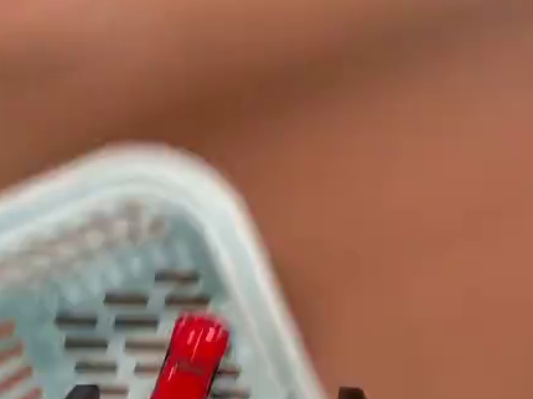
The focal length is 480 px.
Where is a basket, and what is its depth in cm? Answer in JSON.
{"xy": [257, 263], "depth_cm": 23.1}
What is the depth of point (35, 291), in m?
0.396
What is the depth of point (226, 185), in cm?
40.8
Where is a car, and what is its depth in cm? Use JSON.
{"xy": [185, 374], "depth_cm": 36.7}
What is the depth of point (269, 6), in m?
0.405
